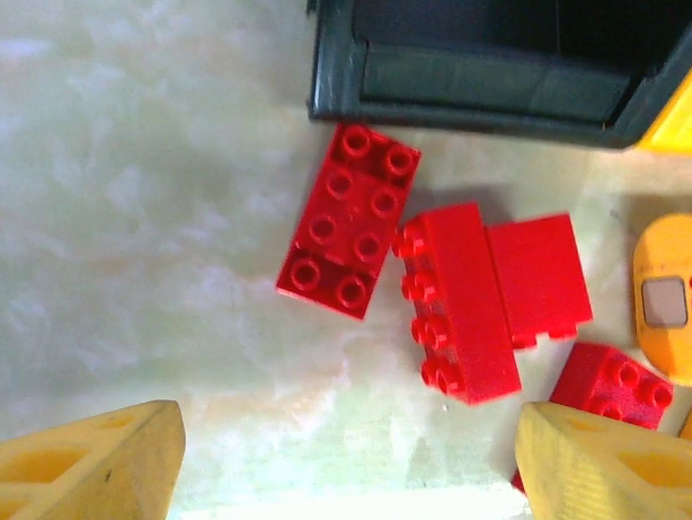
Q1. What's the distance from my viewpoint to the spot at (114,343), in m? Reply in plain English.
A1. The camera sees the spot at (114,343) at a depth of 0.150 m.

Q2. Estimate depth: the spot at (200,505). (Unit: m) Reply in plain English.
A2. The estimated depth of the spot at (200,505) from the camera is 0.151 m.

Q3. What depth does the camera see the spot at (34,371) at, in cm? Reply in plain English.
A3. The depth of the spot at (34,371) is 14.5 cm.

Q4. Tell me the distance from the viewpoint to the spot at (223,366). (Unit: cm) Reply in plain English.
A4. The z-distance from the camera to the spot at (223,366) is 15.6 cm.

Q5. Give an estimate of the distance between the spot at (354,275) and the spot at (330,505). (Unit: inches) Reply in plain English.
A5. Straight-line distance, the spot at (354,275) to the spot at (330,505): 3.3 in.

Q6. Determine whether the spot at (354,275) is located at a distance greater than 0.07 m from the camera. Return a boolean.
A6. True

